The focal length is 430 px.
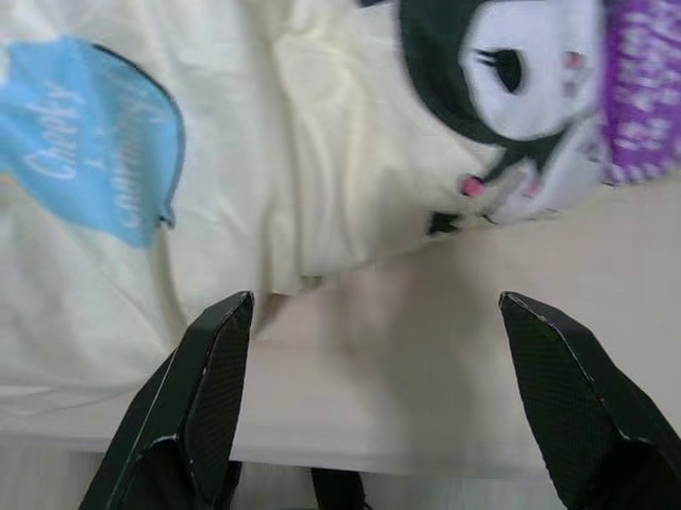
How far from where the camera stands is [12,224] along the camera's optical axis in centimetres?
20.3

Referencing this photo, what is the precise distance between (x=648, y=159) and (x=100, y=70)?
0.263 metres

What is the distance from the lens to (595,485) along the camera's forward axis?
0.072 m

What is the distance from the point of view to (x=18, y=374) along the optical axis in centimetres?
23.4

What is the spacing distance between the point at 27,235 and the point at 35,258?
0.040ft

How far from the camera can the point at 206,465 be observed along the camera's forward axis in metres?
0.074

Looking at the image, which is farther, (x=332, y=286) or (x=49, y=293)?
(x=332, y=286)

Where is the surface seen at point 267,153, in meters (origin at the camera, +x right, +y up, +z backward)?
(-0.038, 0.049, -0.223)

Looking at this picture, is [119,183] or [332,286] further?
[332,286]

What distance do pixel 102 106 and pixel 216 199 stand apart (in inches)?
2.59

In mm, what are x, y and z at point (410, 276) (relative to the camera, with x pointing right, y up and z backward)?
(48, -19, -302)

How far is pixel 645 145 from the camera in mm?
206

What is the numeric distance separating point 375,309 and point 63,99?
0.214 m

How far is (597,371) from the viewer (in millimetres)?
76

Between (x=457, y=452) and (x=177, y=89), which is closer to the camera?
(x=177, y=89)

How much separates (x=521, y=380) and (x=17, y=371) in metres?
0.257

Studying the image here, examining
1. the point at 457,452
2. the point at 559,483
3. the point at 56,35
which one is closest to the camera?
the point at 559,483

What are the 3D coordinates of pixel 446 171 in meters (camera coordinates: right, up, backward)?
(0.052, 0.039, -0.214)

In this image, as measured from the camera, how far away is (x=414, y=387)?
292 mm

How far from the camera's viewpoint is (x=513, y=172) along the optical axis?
0.677 feet

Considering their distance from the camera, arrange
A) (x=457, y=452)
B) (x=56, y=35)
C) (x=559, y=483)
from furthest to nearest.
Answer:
(x=457, y=452), (x=56, y=35), (x=559, y=483)

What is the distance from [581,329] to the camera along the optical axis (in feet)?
0.283

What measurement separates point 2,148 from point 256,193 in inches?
4.53
